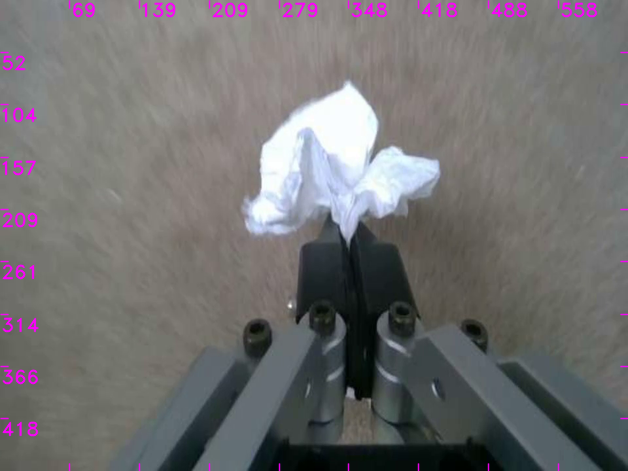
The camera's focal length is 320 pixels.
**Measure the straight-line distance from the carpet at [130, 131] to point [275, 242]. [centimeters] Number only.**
11.2

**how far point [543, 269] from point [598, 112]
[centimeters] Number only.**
9.8

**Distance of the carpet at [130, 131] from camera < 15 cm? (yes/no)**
No

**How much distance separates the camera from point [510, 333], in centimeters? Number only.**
17.3

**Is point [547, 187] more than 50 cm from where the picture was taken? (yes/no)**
No

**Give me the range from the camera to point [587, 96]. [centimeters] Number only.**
21.1

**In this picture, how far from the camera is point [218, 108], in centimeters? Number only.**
21.0

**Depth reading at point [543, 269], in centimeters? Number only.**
18.1

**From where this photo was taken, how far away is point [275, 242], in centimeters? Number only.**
18.7

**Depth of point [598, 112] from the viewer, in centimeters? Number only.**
20.8

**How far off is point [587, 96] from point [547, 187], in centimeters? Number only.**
6.4

